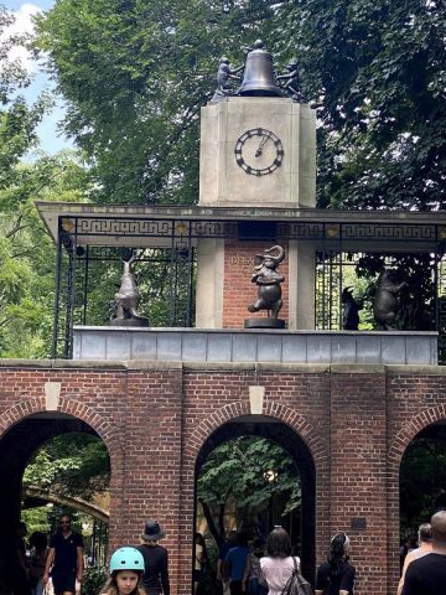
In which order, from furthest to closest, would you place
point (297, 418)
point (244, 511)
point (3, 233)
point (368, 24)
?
1. point (3, 233)
2. point (244, 511)
3. point (368, 24)
4. point (297, 418)

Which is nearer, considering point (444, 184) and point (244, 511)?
point (444, 184)

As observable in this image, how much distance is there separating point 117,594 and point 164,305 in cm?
2621

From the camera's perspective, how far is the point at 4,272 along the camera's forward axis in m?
40.4

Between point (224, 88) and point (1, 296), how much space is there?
17353mm

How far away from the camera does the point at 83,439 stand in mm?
35004

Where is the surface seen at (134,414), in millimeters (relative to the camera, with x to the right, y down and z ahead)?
(-1324, 1750, 20694)

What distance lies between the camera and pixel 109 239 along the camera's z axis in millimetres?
24539

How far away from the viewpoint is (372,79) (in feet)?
90.9

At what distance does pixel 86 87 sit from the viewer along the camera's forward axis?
35.4m

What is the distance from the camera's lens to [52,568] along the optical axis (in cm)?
2034

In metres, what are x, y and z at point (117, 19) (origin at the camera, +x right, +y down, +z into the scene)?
(-2.70, -7.07, 34.73)

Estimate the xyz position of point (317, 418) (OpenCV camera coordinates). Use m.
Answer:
(1.43, 1.82, 20.78)

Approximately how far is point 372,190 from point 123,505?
11.0 m

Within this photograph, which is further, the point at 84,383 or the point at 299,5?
the point at 299,5

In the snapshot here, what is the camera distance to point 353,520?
66.6ft

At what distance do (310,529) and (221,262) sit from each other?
4.81m

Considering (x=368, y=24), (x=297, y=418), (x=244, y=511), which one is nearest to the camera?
(x=297, y=418)

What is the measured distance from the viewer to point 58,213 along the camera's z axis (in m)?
23.0

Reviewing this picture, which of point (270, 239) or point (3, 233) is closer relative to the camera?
point (270, 239)

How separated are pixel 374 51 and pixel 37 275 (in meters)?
18.5

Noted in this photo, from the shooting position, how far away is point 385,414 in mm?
20654

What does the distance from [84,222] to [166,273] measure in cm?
1121
